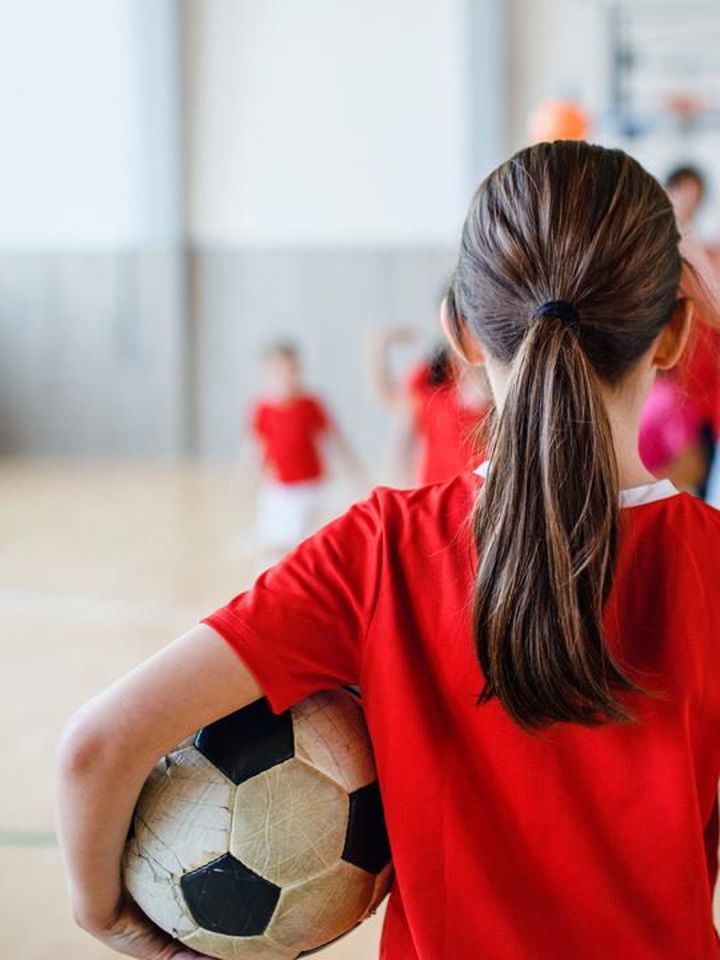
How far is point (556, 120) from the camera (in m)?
4.020
